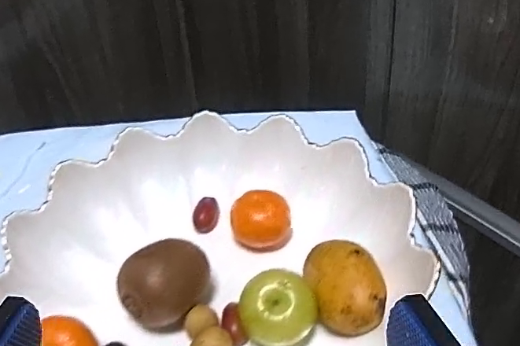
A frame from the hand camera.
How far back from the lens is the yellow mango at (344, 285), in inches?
Roughly 11 inches from the viewpoint.
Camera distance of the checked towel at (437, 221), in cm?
About 37 centimetres from the camera.
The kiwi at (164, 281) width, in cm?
I'd put it at 6 centimetres.
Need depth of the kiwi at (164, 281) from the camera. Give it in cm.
Roughly 29 centimetres from the viewpoint.
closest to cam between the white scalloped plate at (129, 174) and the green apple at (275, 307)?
The green apple sits closer.
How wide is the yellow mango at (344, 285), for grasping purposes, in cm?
I'd estimate 4 centimetres.
